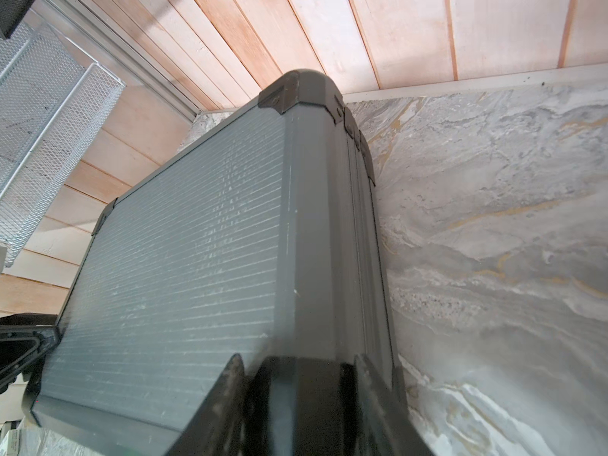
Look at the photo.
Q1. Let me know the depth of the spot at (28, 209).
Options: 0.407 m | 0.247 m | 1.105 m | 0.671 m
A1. 0.407 m

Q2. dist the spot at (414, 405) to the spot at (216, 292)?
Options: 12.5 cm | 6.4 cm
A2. 12.5 cm

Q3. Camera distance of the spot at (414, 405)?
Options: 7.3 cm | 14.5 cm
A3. 14.5 cm

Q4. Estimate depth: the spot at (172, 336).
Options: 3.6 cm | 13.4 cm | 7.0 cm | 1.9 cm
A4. 13.4 cm

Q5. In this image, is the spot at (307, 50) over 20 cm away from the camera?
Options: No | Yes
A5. Yes

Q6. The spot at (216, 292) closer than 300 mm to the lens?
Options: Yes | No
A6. Yes

